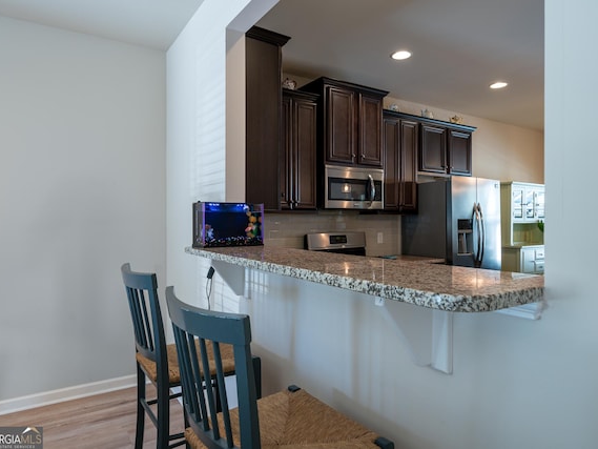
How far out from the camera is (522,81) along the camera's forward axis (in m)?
3.80

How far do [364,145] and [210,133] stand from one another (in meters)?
1.69

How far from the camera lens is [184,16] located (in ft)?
8.84

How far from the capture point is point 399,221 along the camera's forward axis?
4.57 m

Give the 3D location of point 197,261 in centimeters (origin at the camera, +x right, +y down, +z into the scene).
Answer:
(-68, 25, 271)

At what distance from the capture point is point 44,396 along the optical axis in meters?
2.91

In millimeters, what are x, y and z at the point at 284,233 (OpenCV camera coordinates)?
(-136, 89, 3751)

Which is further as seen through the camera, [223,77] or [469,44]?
[469,44]

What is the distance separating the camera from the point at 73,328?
119 inches

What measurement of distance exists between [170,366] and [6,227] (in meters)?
1.87

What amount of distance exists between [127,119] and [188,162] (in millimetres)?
779

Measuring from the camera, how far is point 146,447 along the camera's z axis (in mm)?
2389

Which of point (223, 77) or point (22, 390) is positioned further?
point (22, 390)

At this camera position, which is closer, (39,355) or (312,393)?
(312,393)

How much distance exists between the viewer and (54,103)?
2.94 metres

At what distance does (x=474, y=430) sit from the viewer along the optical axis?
101 centimetres

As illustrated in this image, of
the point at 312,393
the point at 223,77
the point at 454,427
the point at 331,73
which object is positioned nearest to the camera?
the point at 454,427

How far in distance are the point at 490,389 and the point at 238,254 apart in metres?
1.01

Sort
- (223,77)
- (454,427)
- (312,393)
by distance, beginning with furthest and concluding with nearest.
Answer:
(223,77) → (312,393) → (454,427)

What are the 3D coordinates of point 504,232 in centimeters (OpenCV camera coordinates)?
(257, 11, 490)

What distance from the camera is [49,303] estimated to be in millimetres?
2952

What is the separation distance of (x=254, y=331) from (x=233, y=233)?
53 cm

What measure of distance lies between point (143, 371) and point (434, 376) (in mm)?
1458
